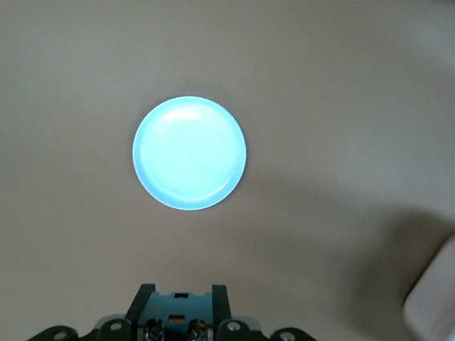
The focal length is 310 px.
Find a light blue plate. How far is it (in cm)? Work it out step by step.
Location: (189, 143)
Edge pixels: (149, 113), (229, 193)
Apparent size = sqrt((229 - 149)**2 + (193 - 113)**2) = 113 px
Actual size ~ 18.7 cm
Distance = focal length * actual size / apparent size = 310 * 18.7 / 113 = 51.3 cm
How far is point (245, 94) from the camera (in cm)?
50.5
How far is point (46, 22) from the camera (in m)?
0.498
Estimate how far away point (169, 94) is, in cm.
51.0
